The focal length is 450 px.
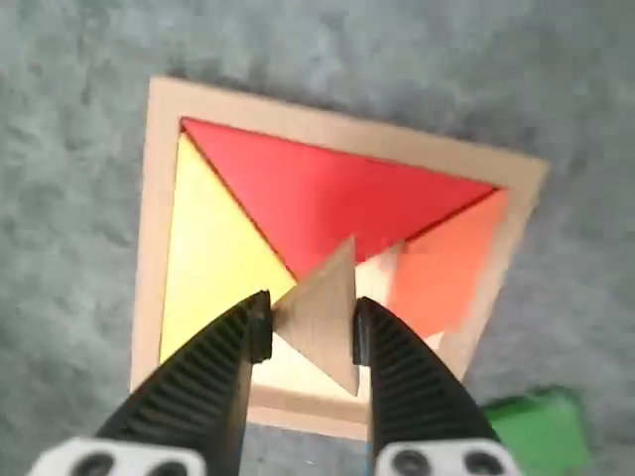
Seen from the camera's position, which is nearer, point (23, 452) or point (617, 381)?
point (617, 381)

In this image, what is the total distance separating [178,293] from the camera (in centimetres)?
15.9

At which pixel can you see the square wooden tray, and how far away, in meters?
(150, 248), 0.152 meters

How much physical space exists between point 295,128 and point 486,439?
9.5 centimetres

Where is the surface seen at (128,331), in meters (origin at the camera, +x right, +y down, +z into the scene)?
(-0.072, 0.039, 0.177)

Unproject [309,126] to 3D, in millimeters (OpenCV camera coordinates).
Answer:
(-1, -32, 135)

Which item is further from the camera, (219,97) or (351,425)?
(351,425)

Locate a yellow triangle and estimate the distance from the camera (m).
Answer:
(214, 257), 0.152 m

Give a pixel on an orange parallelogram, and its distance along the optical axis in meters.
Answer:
[442,267], 0.149 meters

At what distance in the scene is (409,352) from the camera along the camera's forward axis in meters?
0.102

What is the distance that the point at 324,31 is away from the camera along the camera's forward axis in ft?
0.439

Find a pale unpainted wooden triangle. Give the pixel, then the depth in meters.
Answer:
(329,285), 0.114 meters

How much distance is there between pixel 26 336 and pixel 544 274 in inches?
7.82

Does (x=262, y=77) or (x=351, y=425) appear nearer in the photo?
(x=262, y=77)

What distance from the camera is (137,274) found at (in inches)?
6.56

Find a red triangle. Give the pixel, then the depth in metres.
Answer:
(337, 192), 0.142 metres

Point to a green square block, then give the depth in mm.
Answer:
[536, 425], 174 mm

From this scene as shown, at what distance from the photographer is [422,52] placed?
135mm

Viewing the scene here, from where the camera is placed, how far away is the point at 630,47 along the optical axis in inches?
5.15

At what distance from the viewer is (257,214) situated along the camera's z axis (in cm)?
14.6

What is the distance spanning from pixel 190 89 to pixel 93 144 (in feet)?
0.138

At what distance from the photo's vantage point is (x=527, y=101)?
0.138 meters

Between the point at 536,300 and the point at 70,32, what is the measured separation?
17.9 centimetres
